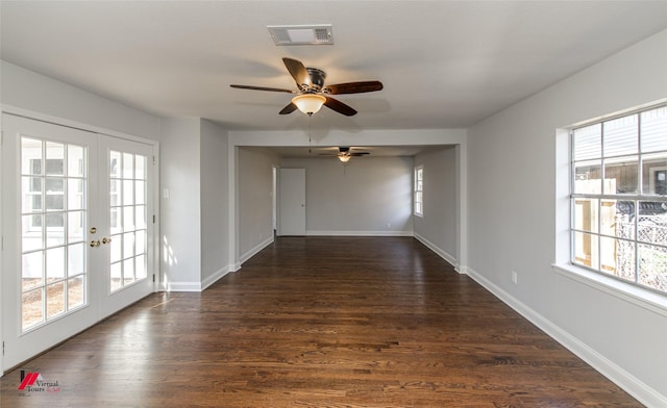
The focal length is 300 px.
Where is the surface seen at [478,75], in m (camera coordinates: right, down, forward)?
(1.23, -1.09, 2.52)

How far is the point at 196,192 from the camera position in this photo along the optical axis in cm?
402

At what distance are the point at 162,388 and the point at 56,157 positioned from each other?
221 centimetres

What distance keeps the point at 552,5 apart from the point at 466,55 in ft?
1.98

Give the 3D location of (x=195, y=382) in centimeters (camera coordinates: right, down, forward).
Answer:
(-99, 128, 214)

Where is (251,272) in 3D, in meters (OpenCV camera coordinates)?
(-1.38, 1.16, 5.05)

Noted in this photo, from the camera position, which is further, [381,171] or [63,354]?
[381,171]

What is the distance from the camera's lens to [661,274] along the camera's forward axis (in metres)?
1.97

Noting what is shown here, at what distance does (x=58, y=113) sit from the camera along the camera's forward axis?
2670mm

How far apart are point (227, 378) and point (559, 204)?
3.16m

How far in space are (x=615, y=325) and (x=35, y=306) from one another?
14.9ft

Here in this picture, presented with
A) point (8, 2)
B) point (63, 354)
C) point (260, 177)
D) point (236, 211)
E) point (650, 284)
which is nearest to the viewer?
point (8, 2)

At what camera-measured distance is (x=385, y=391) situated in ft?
6.68

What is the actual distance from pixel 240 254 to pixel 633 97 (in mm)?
5418

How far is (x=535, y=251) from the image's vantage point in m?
3.05

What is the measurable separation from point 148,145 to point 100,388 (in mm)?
2787

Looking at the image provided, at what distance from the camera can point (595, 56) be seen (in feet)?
7.06

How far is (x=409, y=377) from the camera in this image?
7.19 feet

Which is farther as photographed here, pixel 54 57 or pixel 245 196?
pixel 245 196

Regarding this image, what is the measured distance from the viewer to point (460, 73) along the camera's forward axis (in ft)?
8.13

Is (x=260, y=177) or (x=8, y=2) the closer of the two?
(x=8, y=2)

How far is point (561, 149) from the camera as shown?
2.71m

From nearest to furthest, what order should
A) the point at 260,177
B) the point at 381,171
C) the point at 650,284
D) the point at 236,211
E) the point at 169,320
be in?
1. the point at 650,284
2. the point at 169,320
3. the point at 236,211
4. the point at 260,177
5. the point at 381,171
